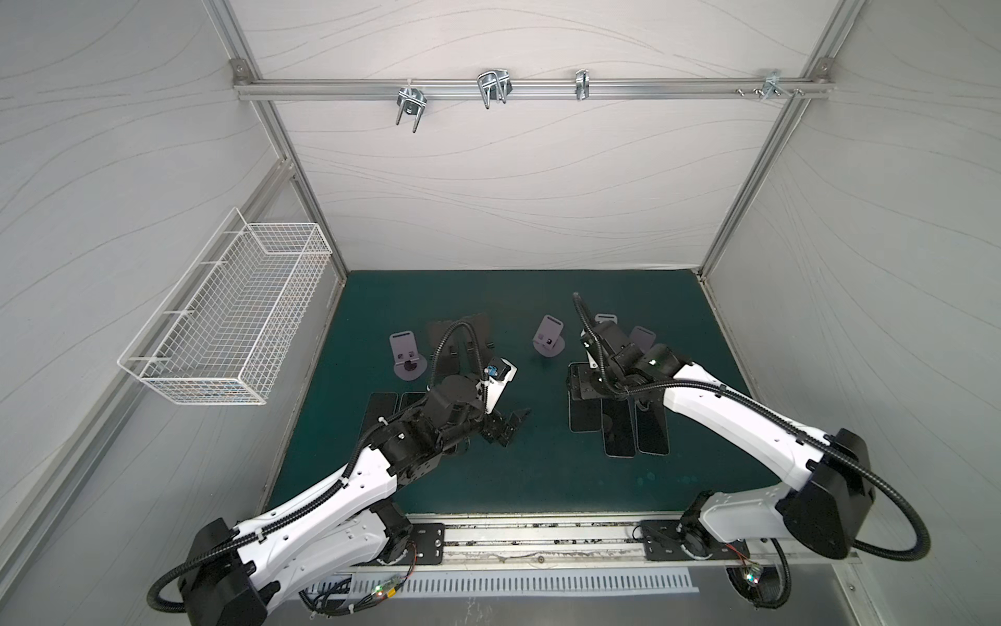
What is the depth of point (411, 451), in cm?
54.6
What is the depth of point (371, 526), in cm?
62.3
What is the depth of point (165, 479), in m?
0.622
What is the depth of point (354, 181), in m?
1.011
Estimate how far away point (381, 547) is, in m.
0.622
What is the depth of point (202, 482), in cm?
68.8
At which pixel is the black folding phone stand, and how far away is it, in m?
(441, 335), 0.957 m
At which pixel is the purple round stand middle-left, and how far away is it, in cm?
(408, 361), 96.9 cm
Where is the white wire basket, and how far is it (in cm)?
(228, 330), 69.8 cm
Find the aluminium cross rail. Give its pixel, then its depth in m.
(800, 88), 0.807 m
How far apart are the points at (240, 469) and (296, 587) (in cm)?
40.4
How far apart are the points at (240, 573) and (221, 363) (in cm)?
38.0
